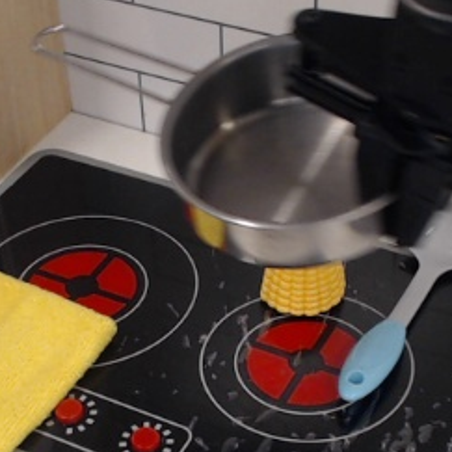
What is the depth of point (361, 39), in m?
0.354
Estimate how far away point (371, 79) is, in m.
0.347
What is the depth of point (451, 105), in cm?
33.4
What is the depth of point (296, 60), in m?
0.374
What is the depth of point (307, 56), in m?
0.370
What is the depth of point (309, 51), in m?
0.367
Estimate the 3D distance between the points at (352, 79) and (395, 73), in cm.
3.4
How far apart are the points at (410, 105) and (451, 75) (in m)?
0.019
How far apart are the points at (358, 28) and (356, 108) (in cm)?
2.6
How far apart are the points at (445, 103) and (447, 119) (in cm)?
0.6
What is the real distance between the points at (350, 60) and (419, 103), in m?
0.027
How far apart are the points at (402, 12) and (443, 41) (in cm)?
1.4
